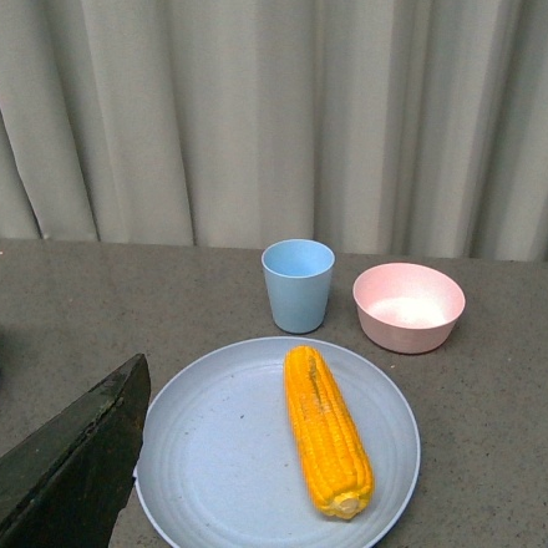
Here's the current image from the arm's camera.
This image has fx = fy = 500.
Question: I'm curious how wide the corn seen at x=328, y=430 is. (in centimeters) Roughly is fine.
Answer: 5 centimeters

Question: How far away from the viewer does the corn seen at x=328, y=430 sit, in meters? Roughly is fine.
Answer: 0.37 meters

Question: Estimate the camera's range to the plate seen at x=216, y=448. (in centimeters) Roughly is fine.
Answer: 42 centimeters

